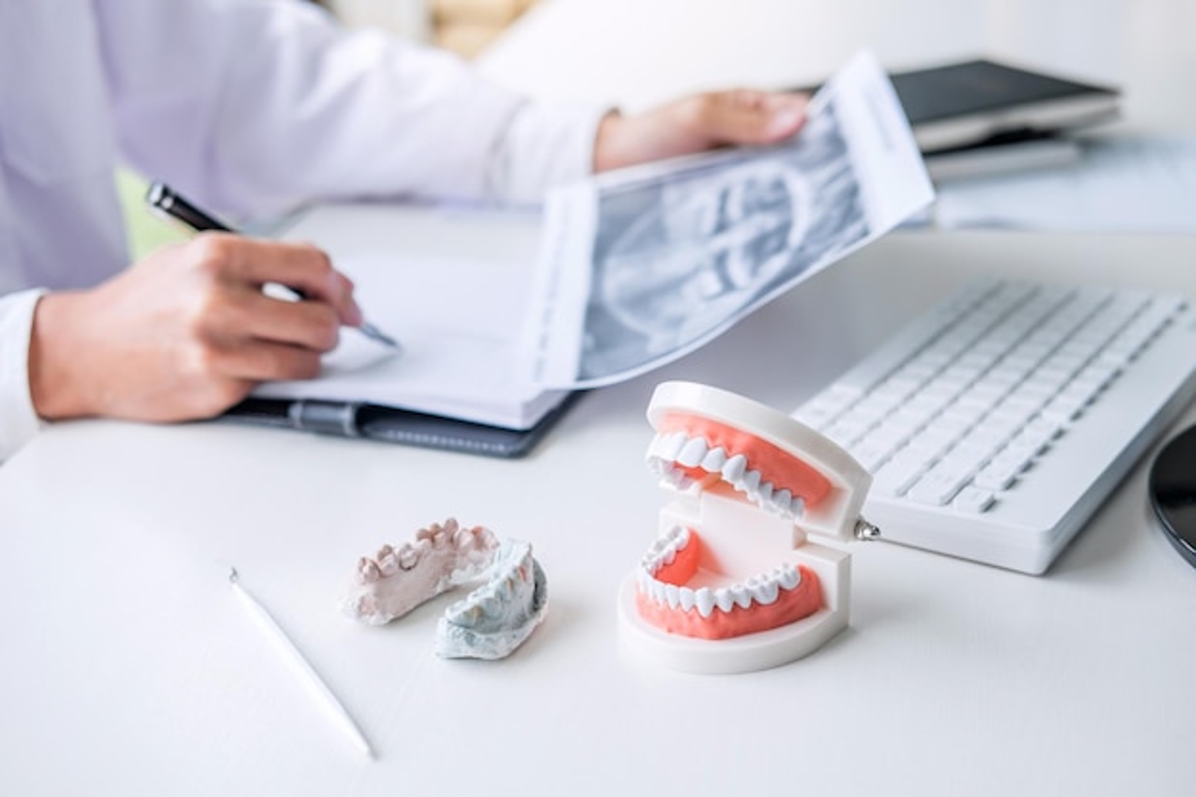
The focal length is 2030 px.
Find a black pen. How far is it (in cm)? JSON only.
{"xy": [213, 224], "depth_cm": 86.0}
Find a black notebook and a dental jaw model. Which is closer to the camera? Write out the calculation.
Black notebook: at (436, 331), depth ≈ 87.3 cm
Dental jaw model: at (742, 536), depth ≈ 66.4 cm
Depths: 66.4 < 87.3
Closer: dental jaw model
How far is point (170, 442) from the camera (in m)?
0.810
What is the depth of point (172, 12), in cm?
108.3
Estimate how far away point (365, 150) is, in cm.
110.4
